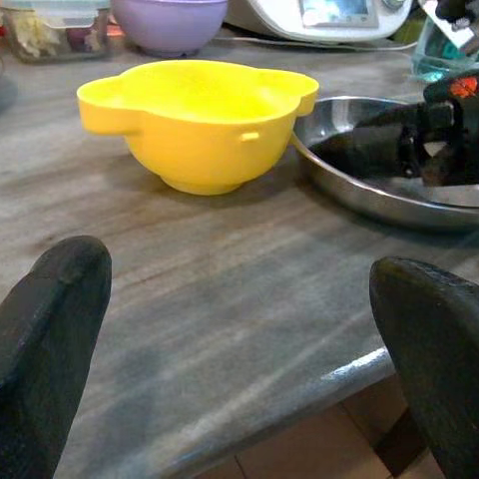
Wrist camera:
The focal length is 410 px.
Could a parallel gripper set to 6 inches close around the yellow bowl seen at x=199, y=120? Yes or no? yes
How far away from the viewer does the yellow bowl seen at x=199, y=120 sit? Reply in plain English. I'd say 7.6 inches.
